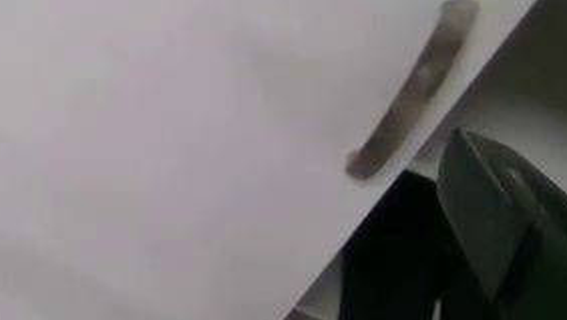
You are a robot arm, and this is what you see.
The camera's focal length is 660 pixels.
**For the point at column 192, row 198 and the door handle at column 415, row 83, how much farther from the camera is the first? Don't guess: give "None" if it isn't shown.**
10.8 cm.

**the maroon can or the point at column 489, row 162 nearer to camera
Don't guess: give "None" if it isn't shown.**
None

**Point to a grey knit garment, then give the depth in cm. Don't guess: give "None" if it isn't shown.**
None

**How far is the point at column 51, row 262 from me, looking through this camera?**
49.5 cm.

